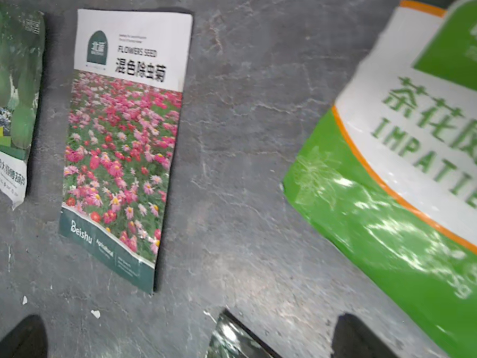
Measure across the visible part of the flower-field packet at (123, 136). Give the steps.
Real size ≈ 16.9 cm
Opposite edges: (111, 268), (135, 12)
Apparent size = √((135 - 111)² + (268 - 12)²) = 257 px
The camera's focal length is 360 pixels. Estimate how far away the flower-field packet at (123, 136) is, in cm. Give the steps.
Distance = focal length · real size / apparent size = 360 · 16.9 / 257 = 23.7 cm
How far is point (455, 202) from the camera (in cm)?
13.4
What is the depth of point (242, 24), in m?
0.191
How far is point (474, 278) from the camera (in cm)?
13.3
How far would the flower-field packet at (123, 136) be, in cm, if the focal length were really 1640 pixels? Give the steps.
Distance = focal length · real size / apparent size = 1640 · 16.9 / 257 = 107.8 cm
